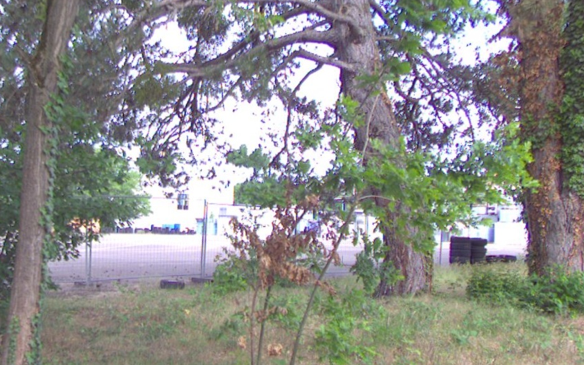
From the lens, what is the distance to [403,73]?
15.4ft

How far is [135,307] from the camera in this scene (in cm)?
866

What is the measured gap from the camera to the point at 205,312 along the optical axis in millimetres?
9144

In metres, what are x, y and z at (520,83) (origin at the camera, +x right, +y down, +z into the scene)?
(3.44, -1.44, 11.79)

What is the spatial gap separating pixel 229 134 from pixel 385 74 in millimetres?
12892

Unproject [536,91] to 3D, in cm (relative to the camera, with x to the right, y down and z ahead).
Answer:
(356, -128, 1143)

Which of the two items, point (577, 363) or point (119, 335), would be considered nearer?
point (577, 363)

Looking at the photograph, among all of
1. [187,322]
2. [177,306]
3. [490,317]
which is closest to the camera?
[490,317]

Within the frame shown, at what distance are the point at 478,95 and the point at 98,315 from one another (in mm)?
11035

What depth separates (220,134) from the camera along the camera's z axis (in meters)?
17.9

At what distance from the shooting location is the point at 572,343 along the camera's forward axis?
7540mm

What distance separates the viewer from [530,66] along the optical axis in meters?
11.6

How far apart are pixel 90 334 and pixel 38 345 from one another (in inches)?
31.2

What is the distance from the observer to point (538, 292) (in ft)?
34.7

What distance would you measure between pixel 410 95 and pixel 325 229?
1124 centimetres

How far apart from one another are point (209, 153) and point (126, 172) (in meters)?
10.5

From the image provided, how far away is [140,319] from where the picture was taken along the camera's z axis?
905 cm

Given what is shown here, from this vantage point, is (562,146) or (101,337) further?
(562,146)

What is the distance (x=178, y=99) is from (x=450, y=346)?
35.3 feet

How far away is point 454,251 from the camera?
24181mm

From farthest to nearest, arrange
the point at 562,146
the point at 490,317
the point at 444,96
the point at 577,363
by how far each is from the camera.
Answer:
the point at 444,96 > the point at 562,146 > the point at 490,317 > the point at 577,363

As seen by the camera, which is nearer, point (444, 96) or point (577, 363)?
point (577, 363)

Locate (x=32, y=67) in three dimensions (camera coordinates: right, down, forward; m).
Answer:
(-1.86, -0.81, 4.75)
